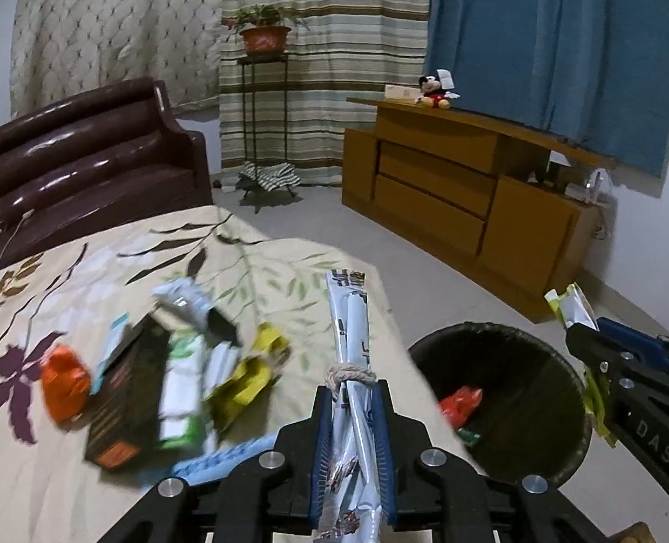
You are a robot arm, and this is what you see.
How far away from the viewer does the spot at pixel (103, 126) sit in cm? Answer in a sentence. The z-distance from the camera to the spot at pixel (103, 126) is 158.3 centimeters.
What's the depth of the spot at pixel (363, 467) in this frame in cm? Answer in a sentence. The distance between the lens and the spot at pixel (363, 467) is 7.9 centimeters.
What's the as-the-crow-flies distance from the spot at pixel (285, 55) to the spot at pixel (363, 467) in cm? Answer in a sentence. The straight-line distance between the spot at pixel (285, 55) and the spot at pixel (363, 467) is 212.1 centimeters.
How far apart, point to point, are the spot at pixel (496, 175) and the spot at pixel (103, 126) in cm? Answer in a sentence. Going straight from the spot at pixel (496, 175) to the spot at pixel (103, 126) covers 219.6 centimeters.
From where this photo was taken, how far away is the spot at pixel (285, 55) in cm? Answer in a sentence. The distance between the lens and the spot at pixel (285, 55) is 167.3 centimeters.
